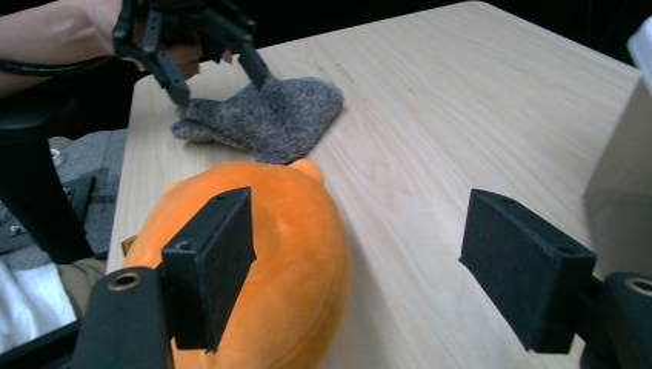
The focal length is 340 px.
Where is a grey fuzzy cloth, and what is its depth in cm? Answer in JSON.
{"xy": [269, 122], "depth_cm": 35.5}
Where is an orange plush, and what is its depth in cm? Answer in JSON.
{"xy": [291, 305], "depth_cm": 14.1}
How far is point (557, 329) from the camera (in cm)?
7.1
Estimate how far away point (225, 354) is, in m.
0.128
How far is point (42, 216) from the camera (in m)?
0.463
